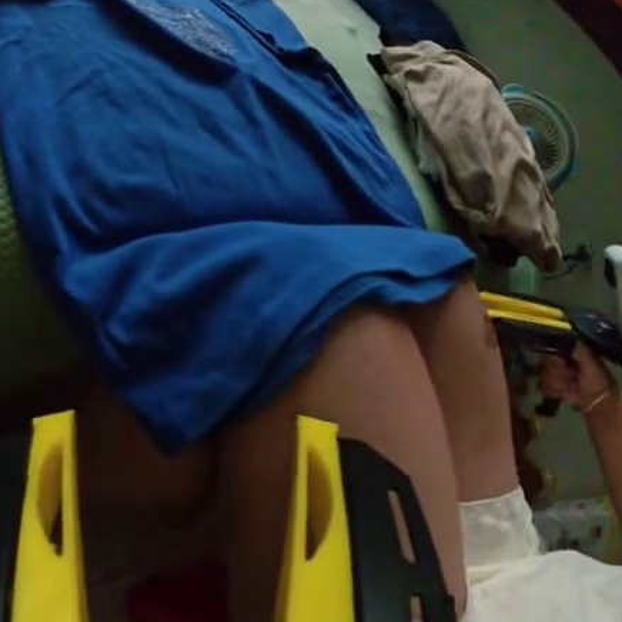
Input: What distance is the point at <487, 549> from the camera at?
Output: Approx. 416 millimeters.
Input: Next: the point at <223, 303> or the point at <477, 365>, which is closer to the camera?
Output: The point at <223, 303>.
Input: So which is further, the point at <413, 110> or the point at <19, 230>?
Output: The point at <413, 110>.
Input: Which is closer to the camera if you compare the point at <480, 551> and the point at <79, 133>?
Output: The point at <79, 133>.
Input: What's the 3D distance the point at <487, 549> to the point at <480, 551>?
Output: Approx. 13 millimeters.
